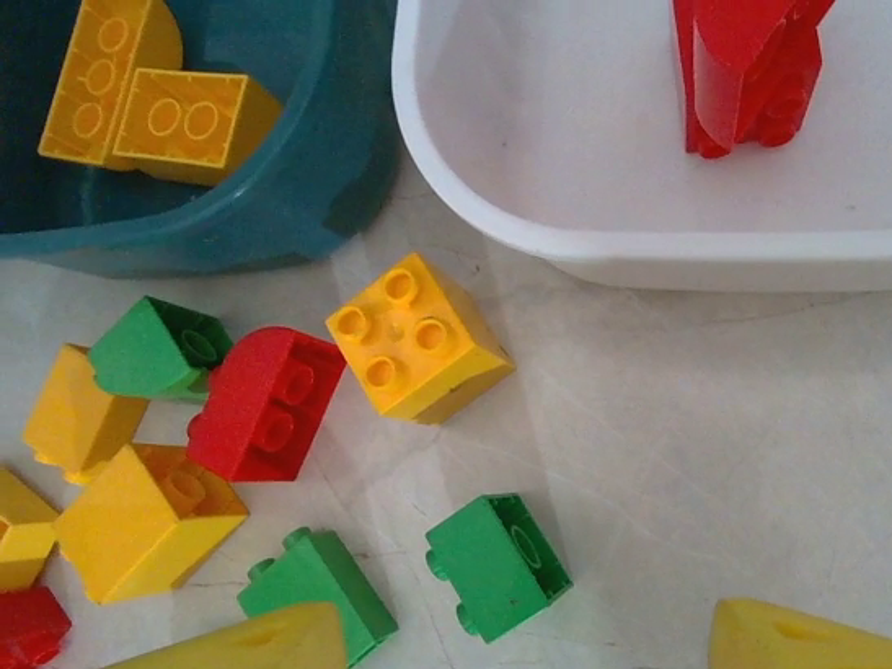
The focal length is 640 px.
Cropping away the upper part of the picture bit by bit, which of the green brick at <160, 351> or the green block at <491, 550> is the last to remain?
The green block.
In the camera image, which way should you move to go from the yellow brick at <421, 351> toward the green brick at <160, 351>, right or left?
Left.
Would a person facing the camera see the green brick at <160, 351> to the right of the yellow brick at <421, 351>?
Yes.
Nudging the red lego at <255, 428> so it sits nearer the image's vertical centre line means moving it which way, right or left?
Right.
